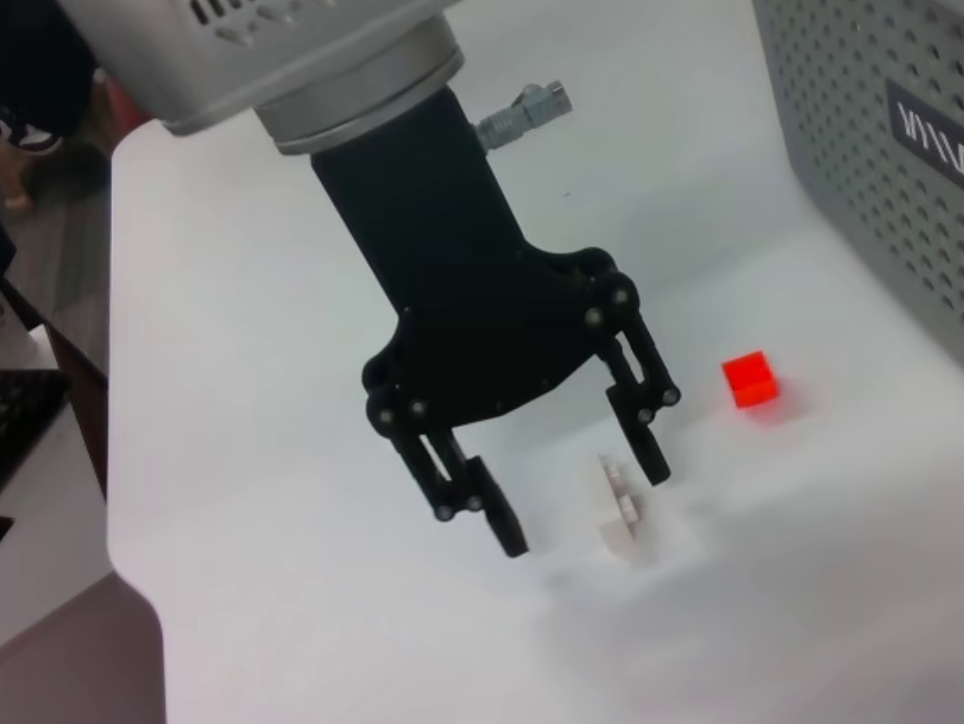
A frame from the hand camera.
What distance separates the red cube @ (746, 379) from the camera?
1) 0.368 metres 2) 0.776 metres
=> 1) 0.368 metres
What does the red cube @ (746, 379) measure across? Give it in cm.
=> 1.5 centimetres
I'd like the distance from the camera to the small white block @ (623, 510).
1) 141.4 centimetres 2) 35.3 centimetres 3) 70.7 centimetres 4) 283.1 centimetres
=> 2) 35.3 centimetres
